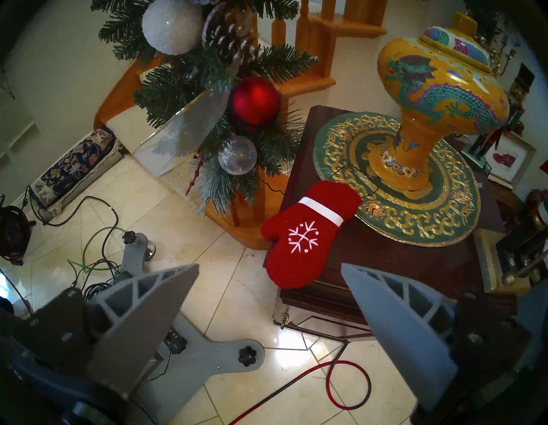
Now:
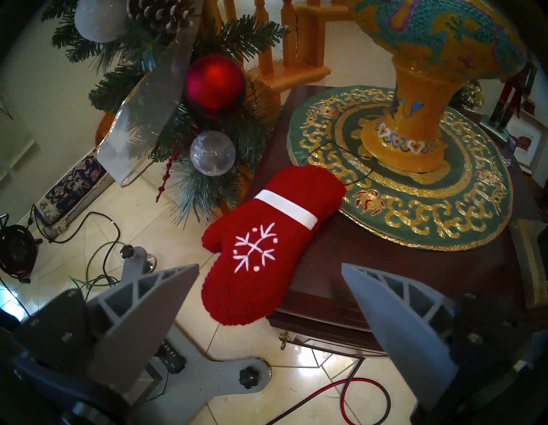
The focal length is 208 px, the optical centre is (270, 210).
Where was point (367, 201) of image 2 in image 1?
[373, 209]
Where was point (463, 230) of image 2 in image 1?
[437, 233]
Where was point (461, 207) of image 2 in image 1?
[437, 217]
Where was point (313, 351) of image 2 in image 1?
[303, 334]
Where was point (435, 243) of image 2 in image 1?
[417, 241]
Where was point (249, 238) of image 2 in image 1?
[298, 231]
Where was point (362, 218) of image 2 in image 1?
[369, 221]
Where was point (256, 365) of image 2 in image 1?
[254, 345]
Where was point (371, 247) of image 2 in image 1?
[375, 240]
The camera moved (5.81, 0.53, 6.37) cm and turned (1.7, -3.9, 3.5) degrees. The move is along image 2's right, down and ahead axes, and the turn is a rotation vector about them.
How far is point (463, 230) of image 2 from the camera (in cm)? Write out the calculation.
In image 1: (437, 233)
Lens distortion: too large to triangulate
Estimated depth ≈ 14.3 cm
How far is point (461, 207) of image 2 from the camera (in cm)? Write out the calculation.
In image 1: (437, 217)
Lens distortion: too large to triangulate
Estimated depth ≈ 15.6 cm
